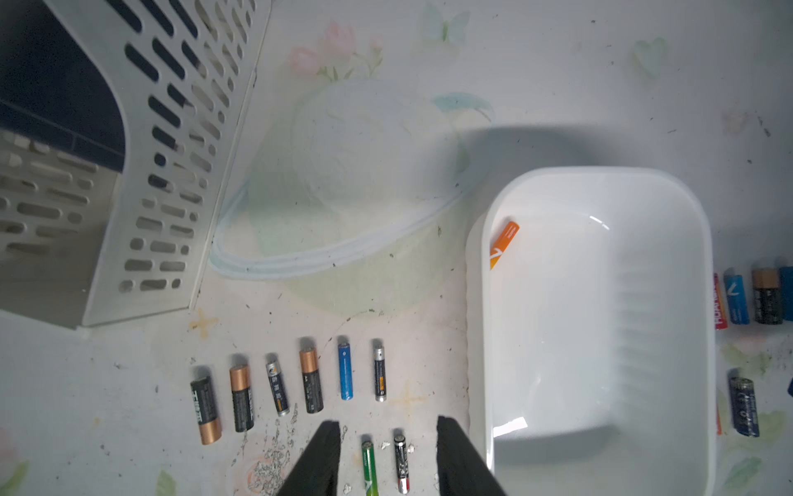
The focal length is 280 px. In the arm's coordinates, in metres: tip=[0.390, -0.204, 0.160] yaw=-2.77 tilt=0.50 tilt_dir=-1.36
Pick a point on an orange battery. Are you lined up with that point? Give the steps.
Orange battery: at (502, 244)
Going straight down, the gripper lands at: (375, 325)
Gap right in the picture ≈ 0.109 m
Gap up in the picture ≈ 0.064 m
Picture right, in the arm's axes = (cos(yaw), sin(yaw)) = (cos(-2.77), sin(-2.77)) = (-0.932, -0.363)
Picture up, in the arm's axes = (-sin(yaw), cos(yaw)) = (0.363, -0.932)
Move = gap right × picture right + gap up × picture up = 0.109 × (-0.932, -0.363) + 0.064 × (0.363, -0.932) = (-0.078, -0.099) m
New position = tip + move = (0.390, -0.204) + (-0.078, -0.099) = (0.312, -0.303) m
Length of the move = √((-0.078)² + (-0.099)²) = 0.126 m
Lined up (within 0.02 m)? 0.126 ≥ 0.02, so no
